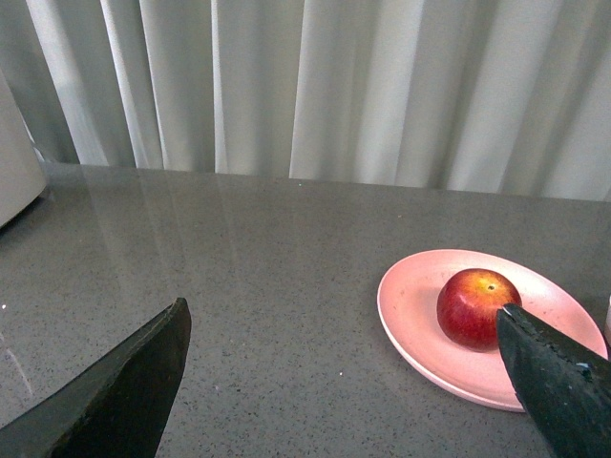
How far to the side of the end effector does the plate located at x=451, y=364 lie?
Maybe 5.3 inches right.

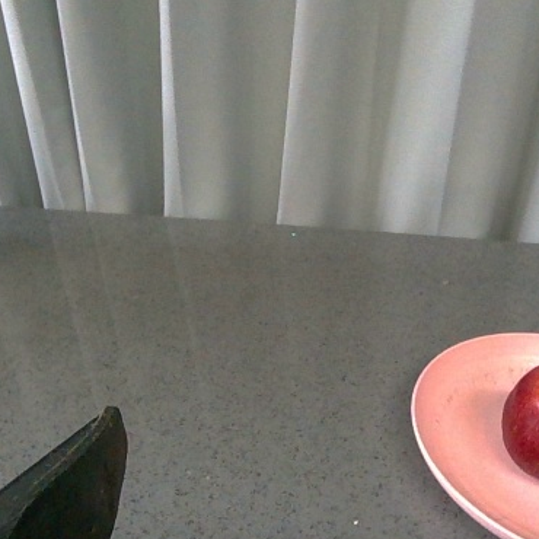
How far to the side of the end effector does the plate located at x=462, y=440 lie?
Maybe 4.3 inches right.

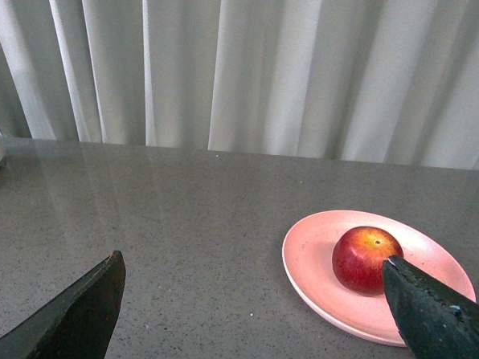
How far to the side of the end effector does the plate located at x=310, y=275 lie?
Maybe 4.2 inches right.

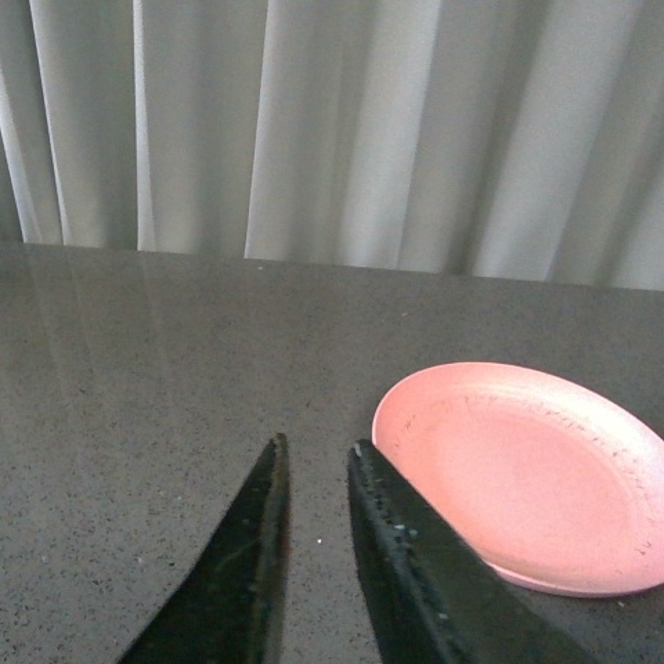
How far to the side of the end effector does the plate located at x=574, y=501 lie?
Maybe 8.4 inches right.

